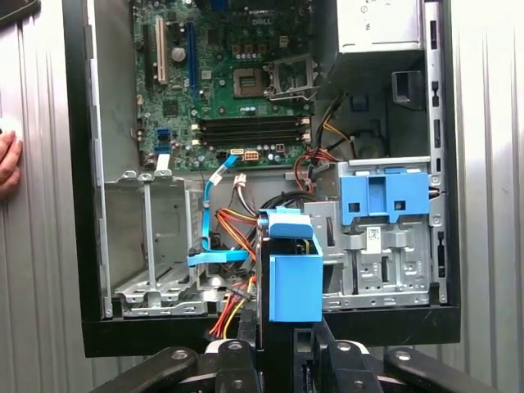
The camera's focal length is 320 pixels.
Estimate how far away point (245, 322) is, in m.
0.14
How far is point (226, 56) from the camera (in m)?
0.45
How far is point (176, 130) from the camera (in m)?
0.45
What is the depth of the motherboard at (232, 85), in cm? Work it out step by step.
Real size: about 24.5 cm
Edges: (137, 85), (313, 85)
Apparent size = 313 - 137 = 176 px
Depth = focal length * real size / apparent size = 320 * 24.5 / 176 = 44.5 cm
